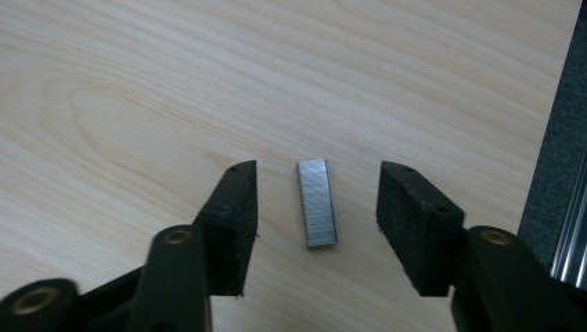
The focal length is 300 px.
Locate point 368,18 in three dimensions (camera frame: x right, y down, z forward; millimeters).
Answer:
(39, -76, 154)

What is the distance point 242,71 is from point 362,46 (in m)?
0.06

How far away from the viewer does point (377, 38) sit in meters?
0.15

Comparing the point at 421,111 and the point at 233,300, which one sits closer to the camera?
the point at 233,300

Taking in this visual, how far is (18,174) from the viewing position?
130 mm

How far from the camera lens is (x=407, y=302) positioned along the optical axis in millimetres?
132

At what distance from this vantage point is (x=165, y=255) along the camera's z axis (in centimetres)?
6.2

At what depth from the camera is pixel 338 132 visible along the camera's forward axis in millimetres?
143

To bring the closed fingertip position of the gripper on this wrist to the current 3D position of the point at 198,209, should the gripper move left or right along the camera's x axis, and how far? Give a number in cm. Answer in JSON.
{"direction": "left", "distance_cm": 5.0}

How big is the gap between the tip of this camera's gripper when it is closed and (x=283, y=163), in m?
0.03

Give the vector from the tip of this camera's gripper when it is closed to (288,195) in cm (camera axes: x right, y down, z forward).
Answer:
(-1.1, 0.7, 2.4)

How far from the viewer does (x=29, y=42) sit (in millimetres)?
141

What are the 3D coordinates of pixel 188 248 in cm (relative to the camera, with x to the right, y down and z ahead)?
(-2.2, 1.8, 6.4)

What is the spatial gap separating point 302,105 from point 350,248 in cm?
7.0

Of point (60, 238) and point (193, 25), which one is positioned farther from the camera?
point (193, 25)

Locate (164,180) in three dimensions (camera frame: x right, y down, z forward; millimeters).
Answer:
(-57, 7, 134)

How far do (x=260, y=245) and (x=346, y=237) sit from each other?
0.04 m

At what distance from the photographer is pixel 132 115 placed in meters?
0.14

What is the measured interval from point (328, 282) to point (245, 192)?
7.3 centimetres

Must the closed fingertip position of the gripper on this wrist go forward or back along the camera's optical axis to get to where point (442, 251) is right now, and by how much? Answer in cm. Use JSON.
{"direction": "back", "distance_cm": 4.3}

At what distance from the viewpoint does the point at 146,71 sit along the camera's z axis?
0.14 m

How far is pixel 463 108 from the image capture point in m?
0.15

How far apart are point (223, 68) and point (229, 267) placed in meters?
0.10

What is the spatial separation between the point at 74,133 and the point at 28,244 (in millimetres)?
50

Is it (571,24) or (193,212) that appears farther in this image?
(571,24)
